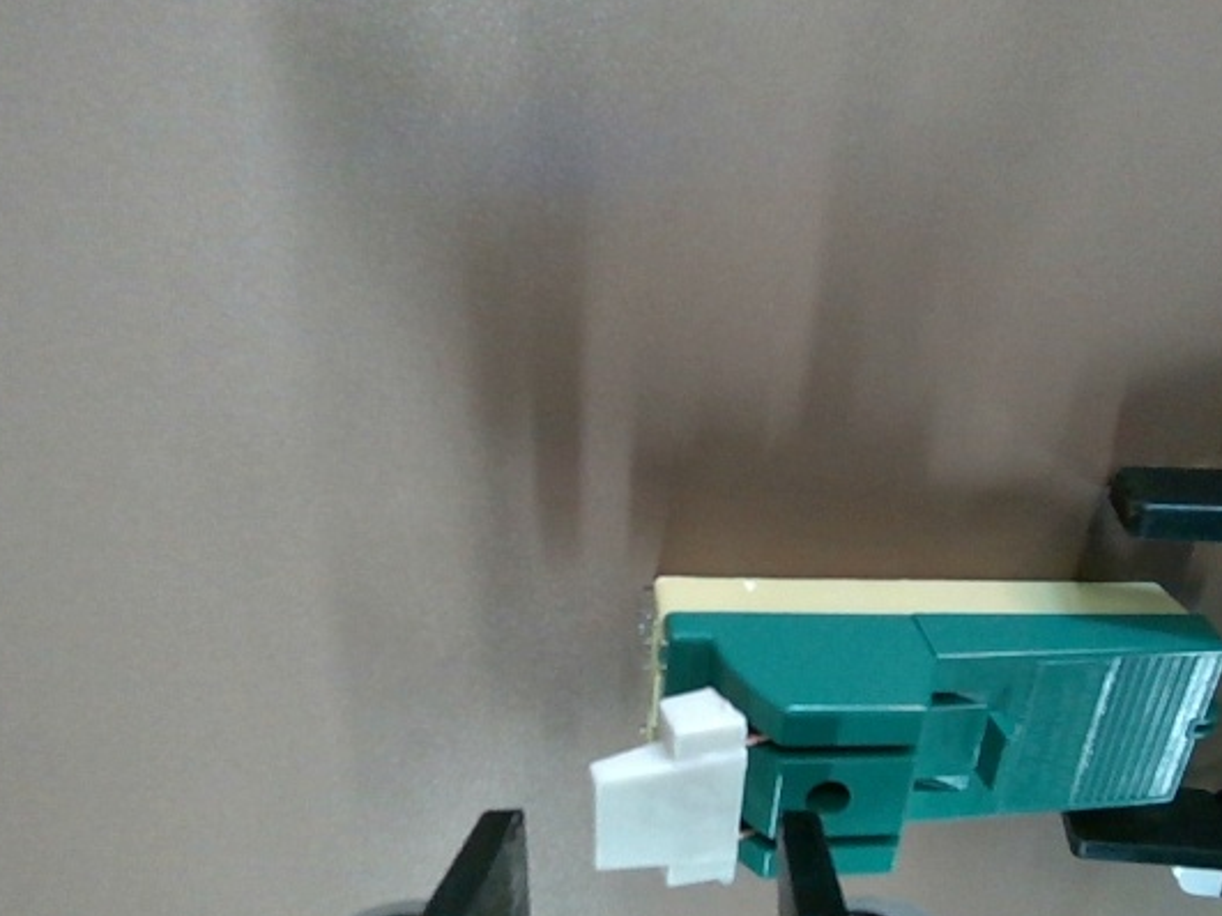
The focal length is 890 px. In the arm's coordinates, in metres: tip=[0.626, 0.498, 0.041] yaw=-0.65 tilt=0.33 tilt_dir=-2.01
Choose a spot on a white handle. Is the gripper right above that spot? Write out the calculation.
White handle: pixel (675, 783)
Going straight down, the gripper lands at: (649, 868)
Offset right in the image ≈ 0.005 m
Offset up in the image ≈ 0.020 m
Image right, in the arm's axes = (cos(yaw), sin(yaw)) = (cos(-0.65), sin(-0.65)) = (0.796, -0.605)
Image up, in the arm's axes = (-sin(yaw), cos(yaw)) = (0.605, 0.796)
Move = offset right * image right + offset up * image up = 0.005 * (0.796, -0.605) + 0.020 * (0.605, 0.796) = (0.016, 0.013) m
Target = tip + move = (0.626, 0.498) + (0.016, 0.013) = (0.642, 0.511) m
Distance to move = sqrt(0.016^2 + 0.013^2) = 0.021 m
Lined up (within 0.02 m)? 0.021 >= 0.02, so no
